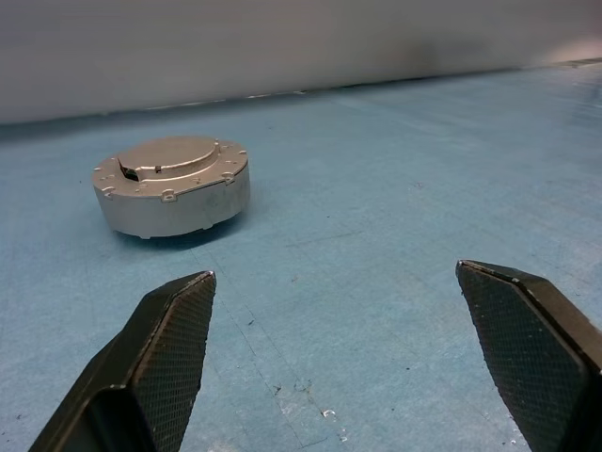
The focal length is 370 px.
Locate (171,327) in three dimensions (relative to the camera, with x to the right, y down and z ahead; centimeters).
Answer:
(-2.6, 2.0, 7.5)

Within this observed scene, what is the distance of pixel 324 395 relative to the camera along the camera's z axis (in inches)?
5.69

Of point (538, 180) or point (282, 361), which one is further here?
point (538, 180)

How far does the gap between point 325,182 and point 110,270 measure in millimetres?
167

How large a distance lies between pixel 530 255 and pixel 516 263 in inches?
0.57

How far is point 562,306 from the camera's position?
0.07 meters

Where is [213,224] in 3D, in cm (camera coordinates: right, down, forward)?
(-5.5, -0.2, 23.0)

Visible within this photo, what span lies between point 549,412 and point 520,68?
0.91 m

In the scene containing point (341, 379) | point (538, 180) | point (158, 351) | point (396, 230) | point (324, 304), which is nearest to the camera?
point (158, 351)

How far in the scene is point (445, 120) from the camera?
0.45 m

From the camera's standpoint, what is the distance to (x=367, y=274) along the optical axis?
0.20 meters

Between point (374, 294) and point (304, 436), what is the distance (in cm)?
8.1

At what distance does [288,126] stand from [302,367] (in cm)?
31.1

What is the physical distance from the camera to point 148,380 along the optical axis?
6.5cm

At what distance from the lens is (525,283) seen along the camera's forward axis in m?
0.08

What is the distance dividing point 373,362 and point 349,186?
0.16 meters

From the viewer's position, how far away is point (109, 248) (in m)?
0.22

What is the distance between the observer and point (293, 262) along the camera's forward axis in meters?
0.21

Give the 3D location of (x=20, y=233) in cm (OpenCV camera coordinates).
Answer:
(-17.7, 0.4, 23.1)

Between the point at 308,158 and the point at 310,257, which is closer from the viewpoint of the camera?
the point at 310,257

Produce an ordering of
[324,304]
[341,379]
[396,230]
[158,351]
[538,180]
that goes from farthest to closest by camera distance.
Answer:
[538,180] > [396,230] > [324,304] > [341,379] > [158,351]

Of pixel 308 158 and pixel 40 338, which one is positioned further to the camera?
pixel 308 158

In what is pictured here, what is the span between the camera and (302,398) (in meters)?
0.14
